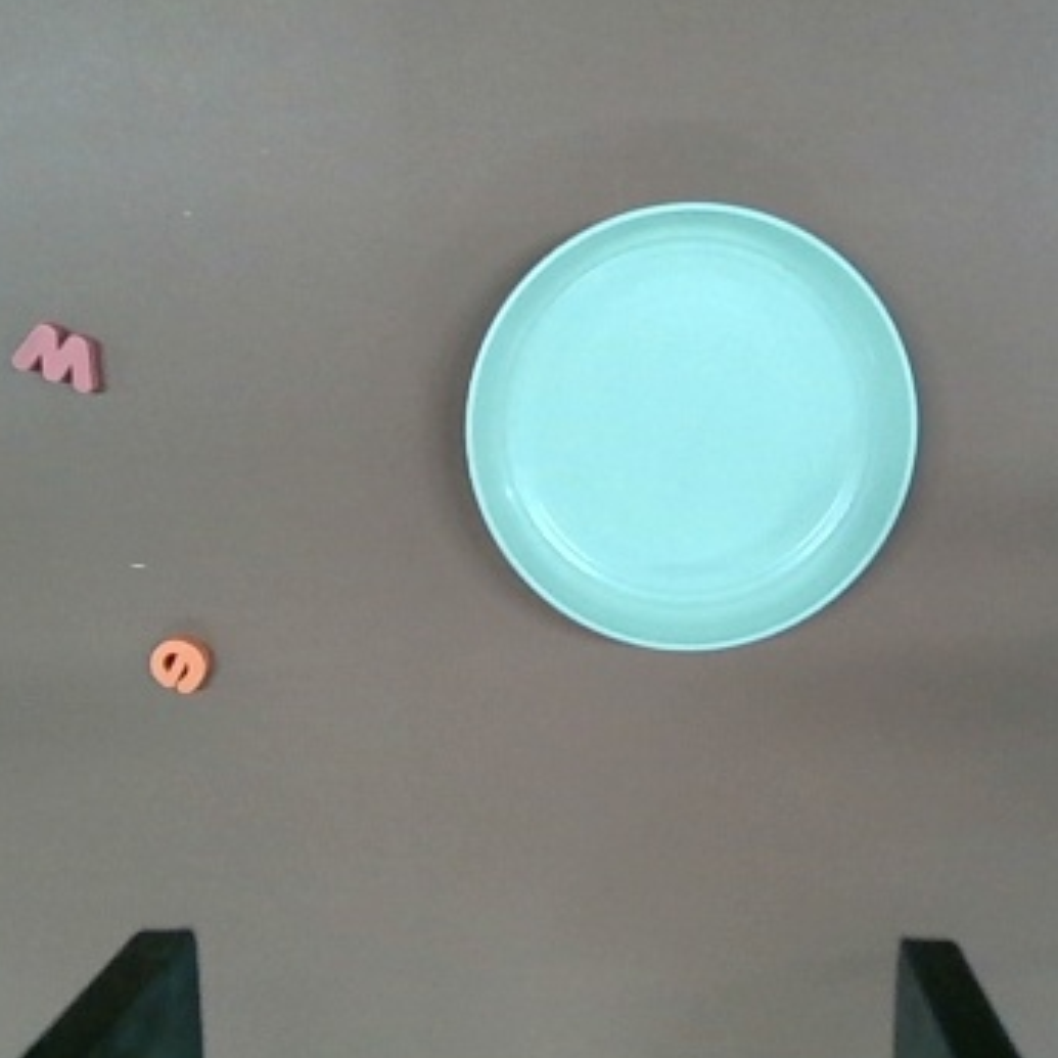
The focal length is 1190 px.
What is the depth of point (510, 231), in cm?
52.3
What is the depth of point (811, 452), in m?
0.545
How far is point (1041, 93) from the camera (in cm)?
51.5
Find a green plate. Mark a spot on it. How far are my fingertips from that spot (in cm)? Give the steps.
Where the fingertips would meet: pixel (558, 964), depth: about 16.4 cm
Green plate: pixel (691, 424), depth: about 54.1 cm
Ahead = object depth - fingertip depth = 54.1 - 16.4 = 37.7 cm
Right of the fingertips: about 3.6 cm
Down from the fingertips: about -10.9 cm
Straight-line distance = sqrt(ahead^2 + right^2 + down^2) = sqrt(37.7^2 + 3.6^2 + (-10.9)^2) = 39.4 cm
